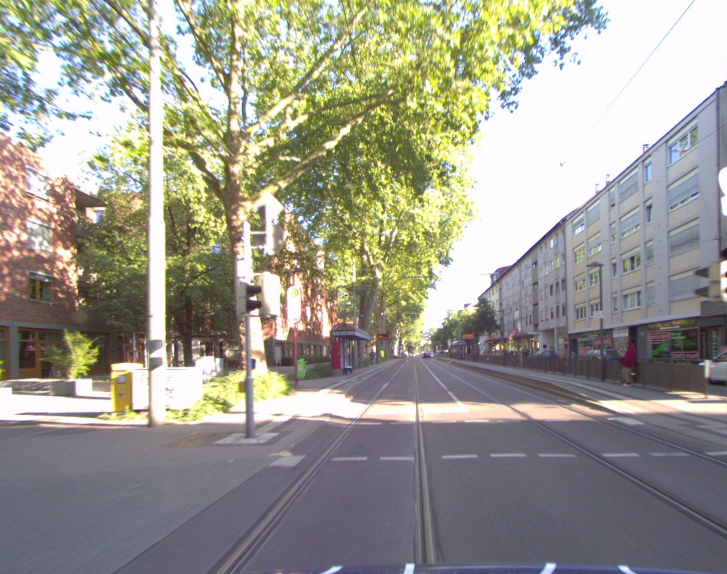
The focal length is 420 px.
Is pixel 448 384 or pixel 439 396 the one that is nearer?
pixel 439 396

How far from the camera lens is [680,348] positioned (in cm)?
2711

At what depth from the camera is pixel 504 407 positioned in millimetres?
11319

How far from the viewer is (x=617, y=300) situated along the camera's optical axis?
31495 mm

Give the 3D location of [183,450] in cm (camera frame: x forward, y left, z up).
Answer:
(745, 315, -294)

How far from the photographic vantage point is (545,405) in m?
11.4

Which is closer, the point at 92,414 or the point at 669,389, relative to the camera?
the point at 669,389

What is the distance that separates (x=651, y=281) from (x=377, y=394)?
22.3 meters

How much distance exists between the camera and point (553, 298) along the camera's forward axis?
46943 mm

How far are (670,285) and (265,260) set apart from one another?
1053 inches

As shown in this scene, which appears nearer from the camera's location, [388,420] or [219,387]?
[388,420]

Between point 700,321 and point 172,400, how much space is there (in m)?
26.3

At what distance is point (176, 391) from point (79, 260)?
18893mm

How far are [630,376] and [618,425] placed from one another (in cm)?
566

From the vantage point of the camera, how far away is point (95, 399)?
16.4 m

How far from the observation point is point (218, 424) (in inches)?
380

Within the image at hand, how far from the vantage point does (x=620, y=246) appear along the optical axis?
31.2m

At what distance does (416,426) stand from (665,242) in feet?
82.4

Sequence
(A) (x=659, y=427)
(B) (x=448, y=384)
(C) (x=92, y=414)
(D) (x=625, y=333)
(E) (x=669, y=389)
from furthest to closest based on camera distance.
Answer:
(D) (x=625, y=333)
(B) (x=448, y=384)
(C) (x=92, y=414)
(E) (x=669, y=389)
(A) (x=659, y=427)

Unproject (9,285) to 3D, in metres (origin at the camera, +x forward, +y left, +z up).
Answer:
(25.16, 18.77, -0.25)

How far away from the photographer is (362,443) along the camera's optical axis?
737 cm

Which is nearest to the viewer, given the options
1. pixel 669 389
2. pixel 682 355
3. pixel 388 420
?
pixel 388 420

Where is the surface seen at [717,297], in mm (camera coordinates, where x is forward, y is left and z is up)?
(6811, -6351, -161)
